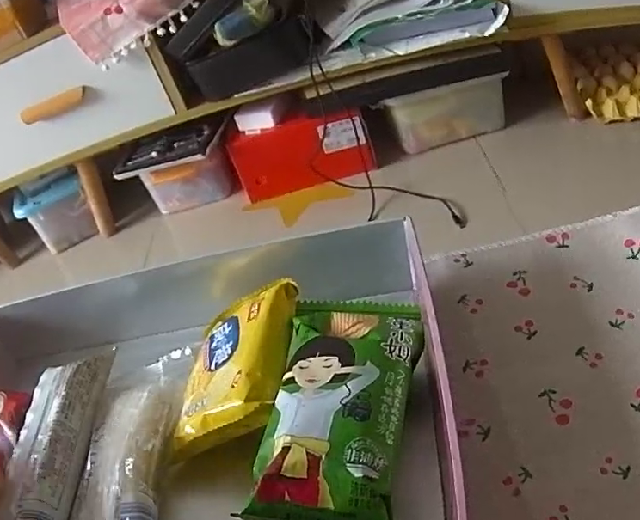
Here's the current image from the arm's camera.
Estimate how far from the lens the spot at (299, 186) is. 1.081 m
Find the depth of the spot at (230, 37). 0.904 m
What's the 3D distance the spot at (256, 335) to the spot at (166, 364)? 0.057 m
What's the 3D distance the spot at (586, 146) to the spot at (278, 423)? 0.937 m
